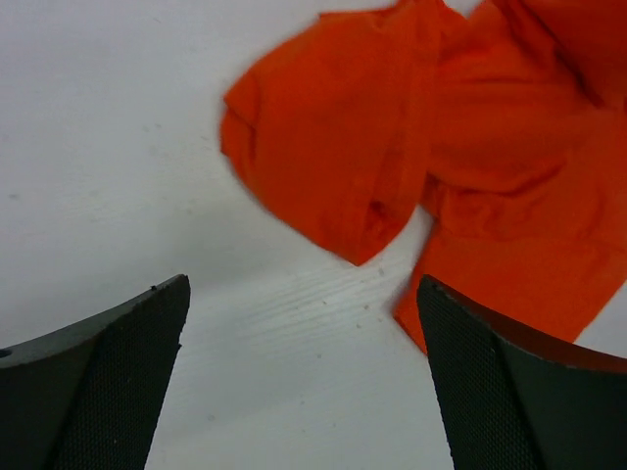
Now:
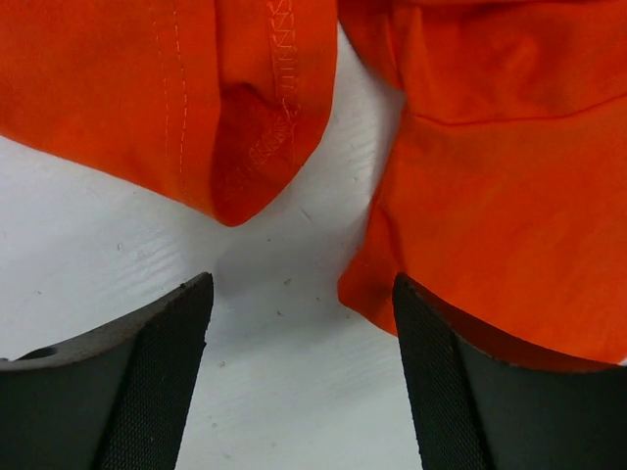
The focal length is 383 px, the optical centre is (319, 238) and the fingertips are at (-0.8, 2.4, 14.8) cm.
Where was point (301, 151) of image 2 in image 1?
[389, 236]
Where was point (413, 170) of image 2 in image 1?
[437, 254]
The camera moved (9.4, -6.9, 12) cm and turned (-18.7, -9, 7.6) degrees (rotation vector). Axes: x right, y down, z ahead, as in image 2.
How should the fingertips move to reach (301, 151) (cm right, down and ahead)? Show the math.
Same point in image 1: (389, 236)
Lens distortion: small
With the camera's turn undone = (389, 236) rotated by (18.7, 9, -7.6) degrees = (451, 88)
Parallax in x = 451 - 301 = 150 px
Pixels from centre = 451 - 319 = 132 px
Depth = (focal length × move right - pixels from centre × move ahead) / parallax = (383 × 9.4 - 132 × 12) / 150 = (3600.2 - 1584) / 150 = 2016.2 / 150 = 13.4 cm
Right of the camera = (x - centre x) × depth / focal length = (301 - 319) × 13.4 / 383 = -0.6 cm
Down from the camera = (y - centre y) × depth / focal length = (151 - 238) × 13.4 / 383 = -3.0 cm
From the fingertips = (right, down, depth) - fingertips = (-0.6, -3.0, 13.4) - (-0.8, 2.4, 14.8) = (0.2, -5.4, -1.4) cm
Is that point where the fingertips would close? no
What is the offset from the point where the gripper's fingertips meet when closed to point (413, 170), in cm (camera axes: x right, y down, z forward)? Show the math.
Same point in image 1: (437, 254)
Lens distortion: small
With the camera's turn undone = (437, 254) rotated by (18.7, 9, -7.6) degrees = (507, 100)
Parallax in x = 507 - 413 = 94 px
Pixels from centre = 507 - 319 = 188 px
Depth = (focal length × move right - pixels from centre × move ahead) / parallax = (383 × 9.4 - 188 × 12) / 94 = (3600.2 - 2256) / 94 = 1344.2 / 94 = 14.3 cm
Right of the camera = (x - centre x) × depth / focal length = (413 - 319) × 14.3 / 383 = 3.5 cm
Down from the camera = (y - centre y) × depth / focal length = (170 - 238) × 14.3 / 383 = -2.5 cm
From the fingertips = (right, down, depth) - fingertips = (3.5, -2.5, 14.3) - (-0.8, 2.4, 14.8) = (4.3, -4.9, -0.5) cm
Is that point where the fingertips would close? no
